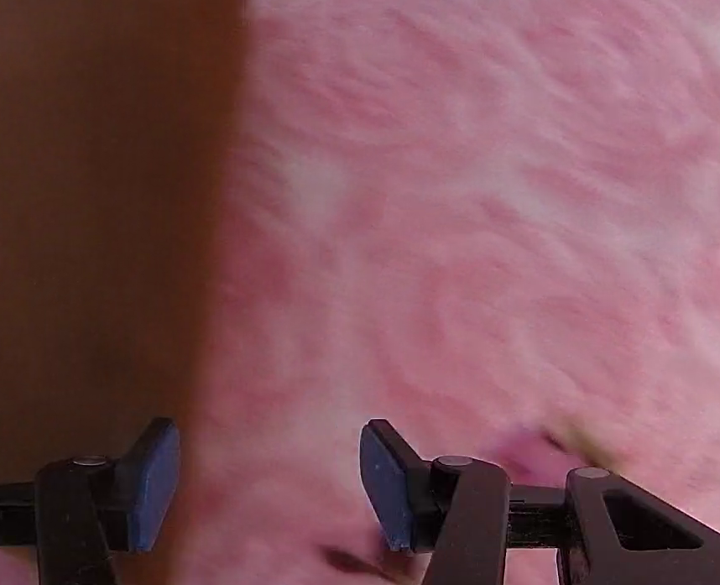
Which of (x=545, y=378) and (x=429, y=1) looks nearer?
(x=545, y=378)

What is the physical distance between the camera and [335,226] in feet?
0.69

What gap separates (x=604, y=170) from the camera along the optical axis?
21.3 centimetres

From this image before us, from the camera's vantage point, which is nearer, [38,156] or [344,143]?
[38,156]

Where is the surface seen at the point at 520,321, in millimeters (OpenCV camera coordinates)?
(52, 9, 197)

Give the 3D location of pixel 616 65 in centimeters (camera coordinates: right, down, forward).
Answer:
(10.6, -9.0, 22.9)

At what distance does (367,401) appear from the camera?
7.53 inches

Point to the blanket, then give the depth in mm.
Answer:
(524, 123), 219 mm

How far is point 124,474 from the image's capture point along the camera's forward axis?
87 millimetres

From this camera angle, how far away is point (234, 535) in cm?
18.1

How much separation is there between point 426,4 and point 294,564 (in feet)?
0.71

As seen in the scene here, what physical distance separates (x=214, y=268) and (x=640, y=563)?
6.63 inches

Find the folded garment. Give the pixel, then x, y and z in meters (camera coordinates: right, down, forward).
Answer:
(3, 224), at (-0.105, -0.021, 0.165)

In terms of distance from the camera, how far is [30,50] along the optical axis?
0.575 ft

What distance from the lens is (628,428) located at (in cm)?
18.5

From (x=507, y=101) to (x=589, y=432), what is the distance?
120mm

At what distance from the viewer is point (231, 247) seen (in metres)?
0.21

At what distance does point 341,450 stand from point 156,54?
138mm
